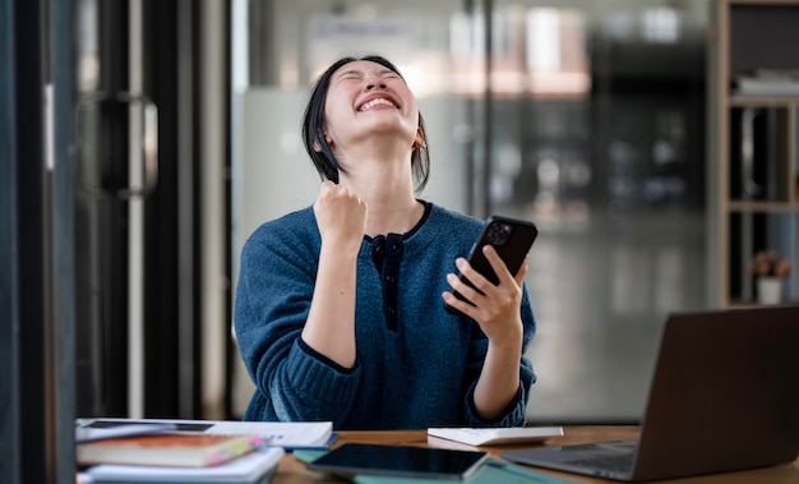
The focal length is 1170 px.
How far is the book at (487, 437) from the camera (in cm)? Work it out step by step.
Endpoints: (428, 436), (563, 434)
Physical size ≈ 18.7 cm
Apparent size = √((563 − 428)² + (436 − 434)²) = 135 px
Depth = focal length × physical size ÷ apparent size = 1170 × 18.7 ÷ 135 = 162.1 cm
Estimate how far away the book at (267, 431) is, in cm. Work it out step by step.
Endpoints: (75, 427), (333, 432)
Physical size ≈ 34.3 cm
Apparent size = √((333 − 75)² + (432 − 427)²) = 258 px
Depth = focal length × physical size ÷ apparent size = 1170 × 34.3 ÷ 258 = 155.5 cm
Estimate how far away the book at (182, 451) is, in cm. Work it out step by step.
Endpoints: (76, 447), (260, 447)
Physical size ≈ 19.8 cm
Apparent size = 260 − 76 = 184 px
Depth = focal length × physical size ÷ apparent size = 1170 × 19.8 ÷ 184 = 125.9 cm
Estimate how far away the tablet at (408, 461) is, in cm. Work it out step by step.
Endpoints: (316, 459), (481, 463)
Physical size ≈ 19.5 cm
Apparent size = √((481 − 316)² + (463 − 459)²) = 165 px
Depth = focal length × physical size ÷ apparent size = 1170 × 19.5 ÷ 165 = 138.3 cm
